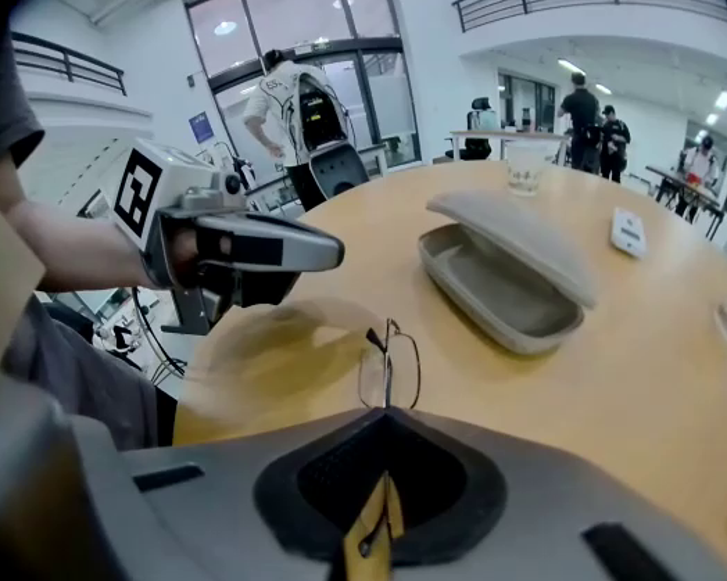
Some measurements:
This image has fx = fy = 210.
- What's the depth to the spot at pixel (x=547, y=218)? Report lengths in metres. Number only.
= 0.235
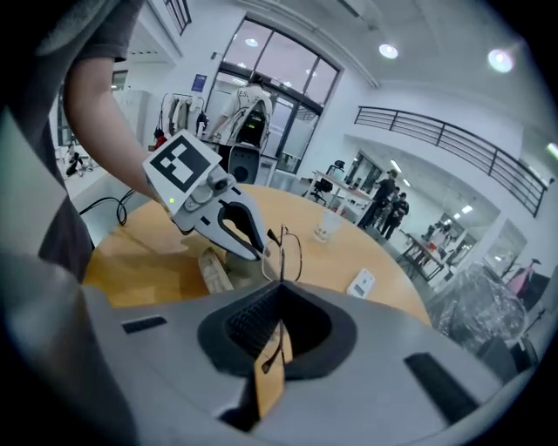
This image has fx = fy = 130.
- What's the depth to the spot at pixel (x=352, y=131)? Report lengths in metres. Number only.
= 3.943
